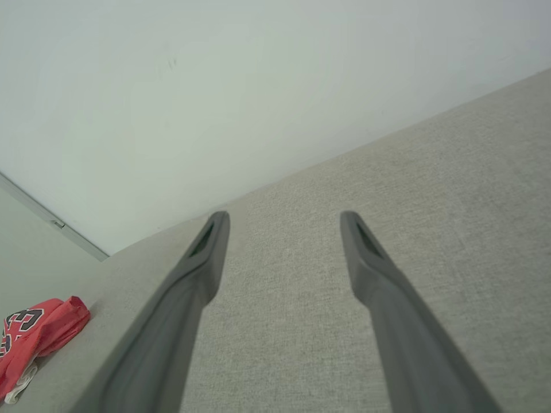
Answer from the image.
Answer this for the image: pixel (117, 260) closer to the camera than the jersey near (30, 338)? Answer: nope
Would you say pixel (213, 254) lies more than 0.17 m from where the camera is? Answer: nope
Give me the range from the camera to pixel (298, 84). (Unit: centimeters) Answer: approx. 52.6 cm
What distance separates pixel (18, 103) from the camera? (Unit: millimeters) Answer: approx. 651 mm
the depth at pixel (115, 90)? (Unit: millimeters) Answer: approx. 595 mm
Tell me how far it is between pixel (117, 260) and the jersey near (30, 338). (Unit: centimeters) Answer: approx. 21.0 cm
